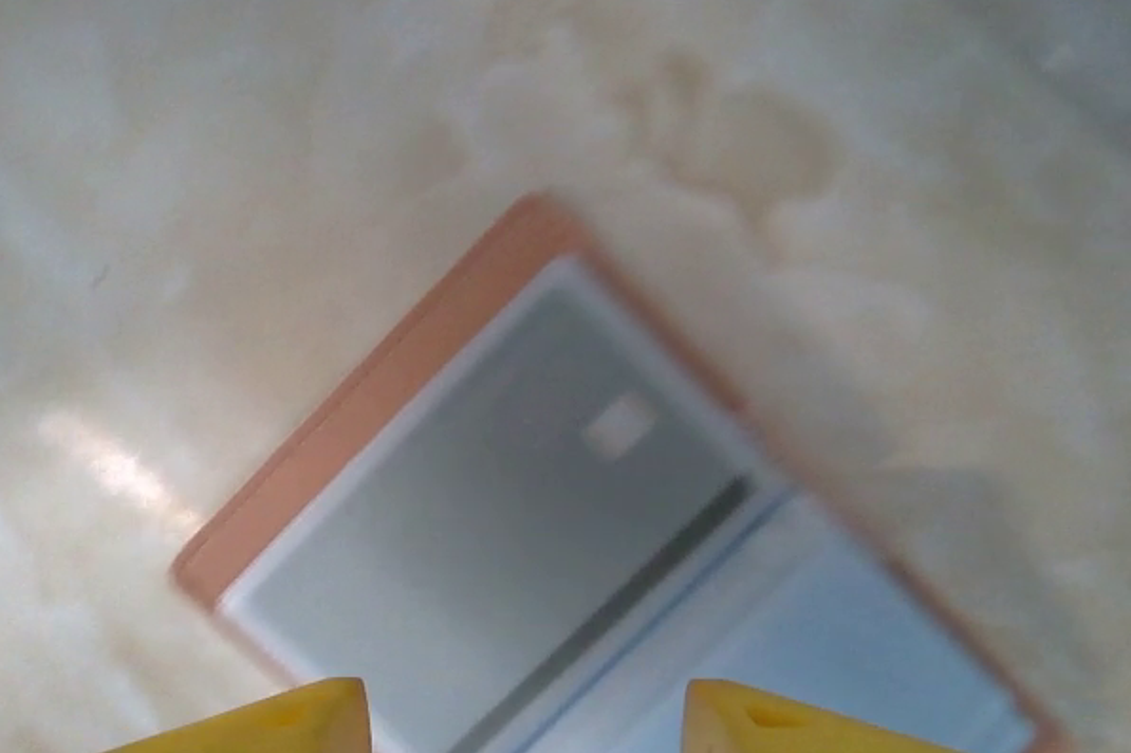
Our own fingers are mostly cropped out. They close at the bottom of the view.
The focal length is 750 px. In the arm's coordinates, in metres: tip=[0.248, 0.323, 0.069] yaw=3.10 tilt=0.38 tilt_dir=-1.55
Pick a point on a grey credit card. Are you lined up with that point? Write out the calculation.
Grey credit card: pixel (524, 522)
Spot straight below the gripper: (532, 601)
Offset right in the image ≈ -0.002 m
Offset up in the image ≈ 0.015 m
Image right, in the arm's axes = (cos(yaw), sin(yaw)) = (cos(3.10), sin(3.10)) = (-0.999, 0.042)
Image up, in the arm's axes = (-sin(yaw), cos(yaw)) = (-0.042, -0.999)
Move = offset right × image right + offset up × image up = -0.002 × (-0.999, 0.042) + 0.015 × (-0.042, -0.999) = (0.001, -0.015) m
Goal = tip + move = (0.248, 0.323) + (0.001, -0.015) = (0.249, 0.308) m
Distance to move = √(0.001² + (-0.015)²) = 0.015 m
Lined up (within 0.02 m)? 0.015 < 0.02, so yes
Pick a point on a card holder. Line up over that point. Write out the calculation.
Card holder: pixel (583, 541)
Spot straight below the gripper: (532, 601)
Offset right in the image ≈ 0.010 m
Offset up in the image ≈ 0.011 m
Image right, in the arm's axes = (cos(yaw), sin(yaw)) = (cos(3.10), sin(3.10)) = (-0.999, 0.042)
Image up, in the arm's axes = (-sin(yaw), cos(yaw)) = (-0.042, -0.999)
Move = offset right × image right + offset up × image up = 0.010 × (-0.999, 0.042) + 0.011 × (-0.042, -0.999) = (-0.010, -0.011) m
Goal = tip + move = (0.248, 0.323) + (-0.010, -0.011) = (0.238, 0.312) m
Distance to move = √((-0.010)² + (-0.011)²) = 0.015 m
Lined up to begin with (within 0.02 m)? 0.015 < 0.02, so yes
